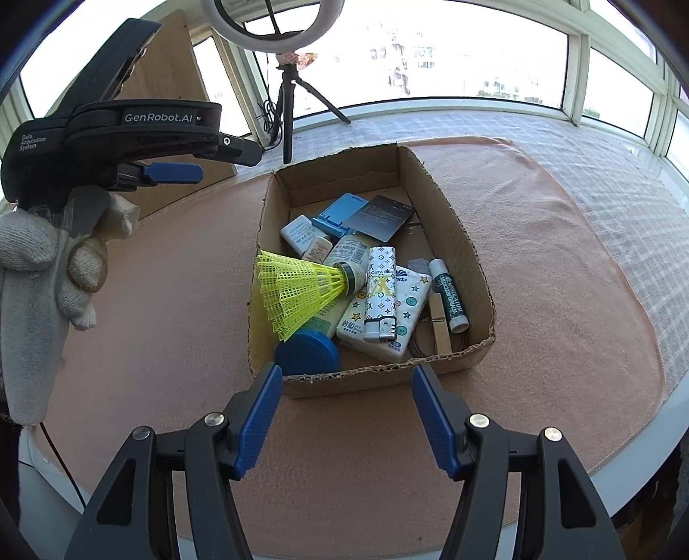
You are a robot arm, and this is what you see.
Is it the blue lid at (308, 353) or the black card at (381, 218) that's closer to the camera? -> blue lid
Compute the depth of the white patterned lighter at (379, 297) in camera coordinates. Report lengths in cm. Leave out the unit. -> 19.3
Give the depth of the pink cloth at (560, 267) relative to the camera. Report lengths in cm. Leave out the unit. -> 22.5
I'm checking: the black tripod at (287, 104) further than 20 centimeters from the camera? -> Yes
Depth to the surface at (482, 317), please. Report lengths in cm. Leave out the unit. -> 17.1
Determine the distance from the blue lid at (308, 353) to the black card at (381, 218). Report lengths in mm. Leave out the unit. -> 158
